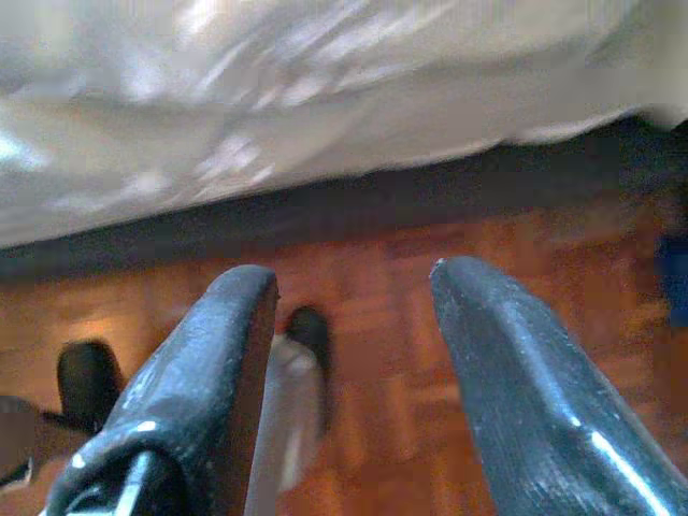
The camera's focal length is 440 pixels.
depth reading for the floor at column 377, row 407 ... 27.7 inches
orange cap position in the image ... Not in frame
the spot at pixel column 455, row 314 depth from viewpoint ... 3.5 inches
